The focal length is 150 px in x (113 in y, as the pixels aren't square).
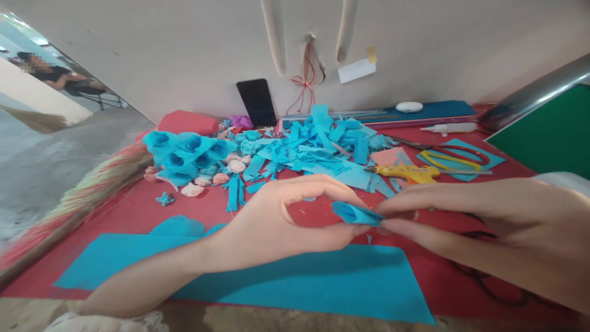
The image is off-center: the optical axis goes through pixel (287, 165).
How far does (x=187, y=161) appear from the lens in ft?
0.934

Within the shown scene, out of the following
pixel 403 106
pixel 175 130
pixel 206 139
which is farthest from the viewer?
pixel 403 106

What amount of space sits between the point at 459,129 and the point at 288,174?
439 mm

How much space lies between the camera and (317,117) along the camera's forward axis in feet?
1.109

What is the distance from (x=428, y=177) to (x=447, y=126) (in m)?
0.222

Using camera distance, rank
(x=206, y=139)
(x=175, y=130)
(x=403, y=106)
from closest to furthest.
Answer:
(x=206, y=139)
(x=175, y=130)
(x=403, y=106)

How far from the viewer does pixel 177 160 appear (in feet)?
0.915

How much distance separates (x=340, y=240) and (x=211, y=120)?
1.412 ft

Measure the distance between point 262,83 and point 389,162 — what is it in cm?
38.6

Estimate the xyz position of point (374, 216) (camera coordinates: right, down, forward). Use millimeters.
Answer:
(53, 41, 88)

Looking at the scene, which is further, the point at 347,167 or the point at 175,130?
the point at 175,130

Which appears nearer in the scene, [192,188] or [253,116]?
[192,188]

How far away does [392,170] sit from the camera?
278 millimetres

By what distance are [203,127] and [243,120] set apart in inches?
4.55

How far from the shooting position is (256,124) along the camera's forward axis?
1.463 feet

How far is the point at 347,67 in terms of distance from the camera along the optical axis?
1.059ft

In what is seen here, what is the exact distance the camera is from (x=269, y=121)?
441mm

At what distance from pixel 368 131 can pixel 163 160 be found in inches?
17.74

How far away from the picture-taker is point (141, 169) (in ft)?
1.169

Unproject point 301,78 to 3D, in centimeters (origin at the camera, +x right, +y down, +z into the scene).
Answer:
(3.1, -27.9, 34.8)

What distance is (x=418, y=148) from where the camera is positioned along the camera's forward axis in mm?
335

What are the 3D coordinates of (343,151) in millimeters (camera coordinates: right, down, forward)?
(127, -43, 335)
